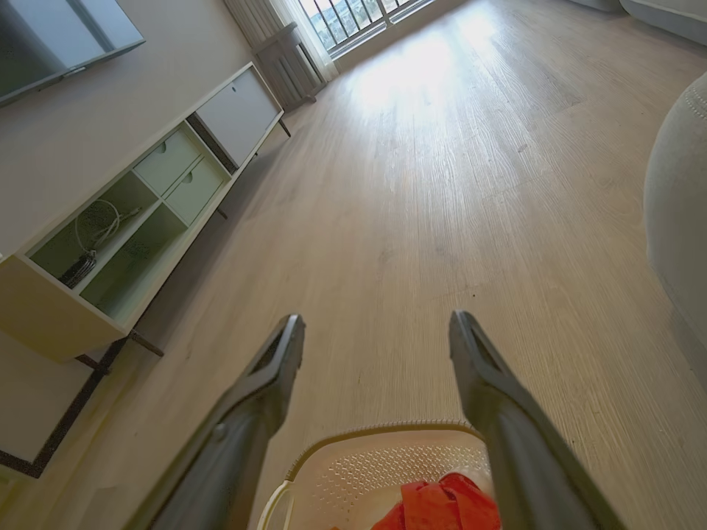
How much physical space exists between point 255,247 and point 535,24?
1.68 meters

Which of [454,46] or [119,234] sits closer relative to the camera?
[119,234]

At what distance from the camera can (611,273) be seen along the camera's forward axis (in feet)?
1.99

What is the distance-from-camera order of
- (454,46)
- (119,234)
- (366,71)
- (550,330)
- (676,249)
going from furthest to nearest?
(366,71) → (454,46) → (119,234) → (550,330) → (676,249)

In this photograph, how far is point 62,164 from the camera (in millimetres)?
1509

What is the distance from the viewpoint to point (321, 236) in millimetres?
1294

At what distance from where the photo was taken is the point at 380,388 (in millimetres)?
709

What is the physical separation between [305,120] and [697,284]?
2.81m

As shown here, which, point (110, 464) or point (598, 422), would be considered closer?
point (598, 422)

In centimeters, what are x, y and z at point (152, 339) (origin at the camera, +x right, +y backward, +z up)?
(-78.3, -145.2, -29.2)

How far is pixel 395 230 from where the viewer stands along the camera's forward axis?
1070 mm

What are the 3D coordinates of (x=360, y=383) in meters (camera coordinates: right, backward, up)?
(0.015, -0.744, -0.244)

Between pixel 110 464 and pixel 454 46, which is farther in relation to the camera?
pixel 454 46

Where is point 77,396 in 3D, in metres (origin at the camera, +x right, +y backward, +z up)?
(-1.013, -1.366, -0.484)

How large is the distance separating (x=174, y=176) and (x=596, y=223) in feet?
5.05

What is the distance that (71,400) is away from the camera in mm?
1343

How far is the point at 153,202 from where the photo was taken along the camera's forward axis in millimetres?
1456

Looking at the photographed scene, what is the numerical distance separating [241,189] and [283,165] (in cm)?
34.0

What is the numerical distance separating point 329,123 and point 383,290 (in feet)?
5.78

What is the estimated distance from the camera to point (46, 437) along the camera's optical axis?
1.25 metres

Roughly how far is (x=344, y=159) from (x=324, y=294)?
0.92m

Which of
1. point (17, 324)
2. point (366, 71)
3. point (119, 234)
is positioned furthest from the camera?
point (366, 71)

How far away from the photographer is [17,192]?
1339mm
